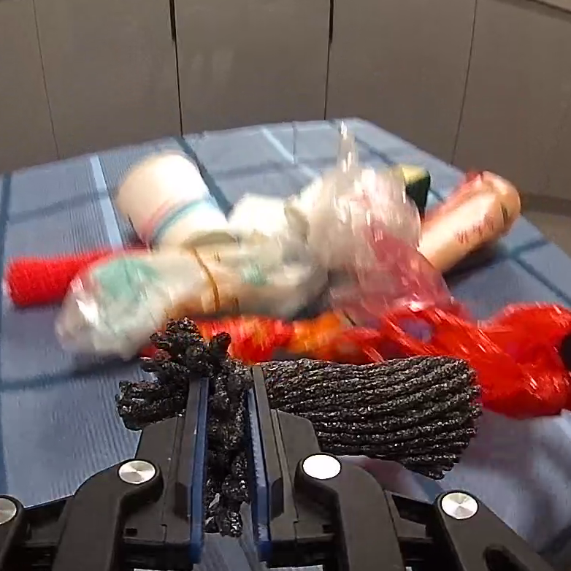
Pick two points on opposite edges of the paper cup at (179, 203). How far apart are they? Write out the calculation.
Physical size ≈ 6.0 cm
Edge pixels: (134, 229), (206, 189)
Apparent size = √((206 − 134)² + (229 − 189)²) = 82 px
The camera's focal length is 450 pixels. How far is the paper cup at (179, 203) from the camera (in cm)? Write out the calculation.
Distance from the camera = focal length × physical size ÷ apparent size = 450 × 6.0 ÷ 82 = 32.9 cm
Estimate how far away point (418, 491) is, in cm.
18.6
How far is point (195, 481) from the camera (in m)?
0.075
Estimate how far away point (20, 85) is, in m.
1.252
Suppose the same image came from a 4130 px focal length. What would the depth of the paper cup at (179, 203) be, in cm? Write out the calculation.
Distance from the camera = focal length × physical size ÷ apparent size = 4130 × 6.0 ÷ 82 = 302.2 cm
